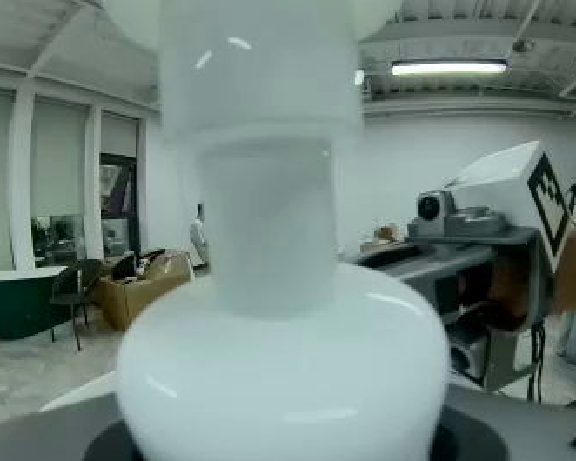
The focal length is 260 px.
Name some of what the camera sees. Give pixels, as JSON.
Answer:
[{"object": "bottle", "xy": [275, 320]}]

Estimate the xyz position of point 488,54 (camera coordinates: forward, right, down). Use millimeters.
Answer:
(2194, 2194, -1983)

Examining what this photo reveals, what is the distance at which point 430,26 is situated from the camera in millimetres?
1871

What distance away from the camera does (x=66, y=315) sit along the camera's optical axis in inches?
86.83

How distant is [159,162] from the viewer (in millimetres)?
3912

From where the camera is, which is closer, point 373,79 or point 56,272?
point 56,272

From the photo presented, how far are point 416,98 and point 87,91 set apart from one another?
4333 millimetres

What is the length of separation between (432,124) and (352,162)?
1.263m

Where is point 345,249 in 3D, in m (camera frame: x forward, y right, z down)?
(3.928, 0.872, 0.288)

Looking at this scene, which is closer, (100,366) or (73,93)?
(100,366)

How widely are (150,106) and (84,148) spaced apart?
3.831 ft

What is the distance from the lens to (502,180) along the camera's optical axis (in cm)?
12.3

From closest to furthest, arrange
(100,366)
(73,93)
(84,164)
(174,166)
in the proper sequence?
(100,366)
(73,93)
(84,164)
(174,166)

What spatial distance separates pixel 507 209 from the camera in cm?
12.2

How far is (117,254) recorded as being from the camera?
12.102 ft

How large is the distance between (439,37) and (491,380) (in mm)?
2798

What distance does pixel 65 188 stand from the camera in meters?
2.728

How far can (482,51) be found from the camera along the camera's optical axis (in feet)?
7.054
